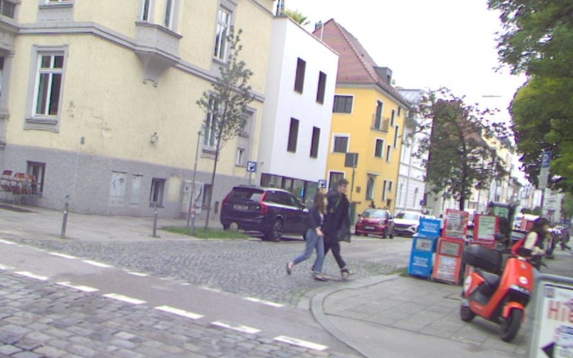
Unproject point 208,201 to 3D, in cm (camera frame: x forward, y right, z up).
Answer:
(2767, -345, -95)

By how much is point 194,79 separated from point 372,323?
61.4 ft

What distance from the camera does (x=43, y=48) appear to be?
67.0 ft

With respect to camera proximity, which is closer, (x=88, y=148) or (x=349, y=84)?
(x=88, y=148)

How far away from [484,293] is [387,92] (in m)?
42.3

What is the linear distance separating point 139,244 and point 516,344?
795 centimetres

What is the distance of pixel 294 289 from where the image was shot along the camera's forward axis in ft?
34.0

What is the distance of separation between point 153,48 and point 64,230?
30.8ft

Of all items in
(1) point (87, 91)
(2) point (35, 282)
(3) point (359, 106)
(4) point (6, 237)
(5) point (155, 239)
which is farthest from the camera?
(3) point (359, 106)

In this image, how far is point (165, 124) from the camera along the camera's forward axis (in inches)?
937

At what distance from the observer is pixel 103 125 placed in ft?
67.3

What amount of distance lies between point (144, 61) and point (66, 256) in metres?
13.3

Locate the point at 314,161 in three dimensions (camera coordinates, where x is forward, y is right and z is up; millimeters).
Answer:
(38595, 1526, 991)

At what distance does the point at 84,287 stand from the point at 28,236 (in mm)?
4939

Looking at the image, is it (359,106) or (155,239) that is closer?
(155,239)

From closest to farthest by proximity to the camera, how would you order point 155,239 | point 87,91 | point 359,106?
point 155,239
point 87,91
point 359,106

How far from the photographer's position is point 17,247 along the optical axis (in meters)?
10.1

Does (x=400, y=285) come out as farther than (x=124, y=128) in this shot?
No

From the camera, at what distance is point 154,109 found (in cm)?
2314

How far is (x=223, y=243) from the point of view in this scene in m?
16.7

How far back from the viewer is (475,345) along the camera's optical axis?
7.67 metres

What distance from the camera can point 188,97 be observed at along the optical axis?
25126mm

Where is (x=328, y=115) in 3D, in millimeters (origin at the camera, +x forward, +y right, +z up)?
(40040, 2418, 3729)
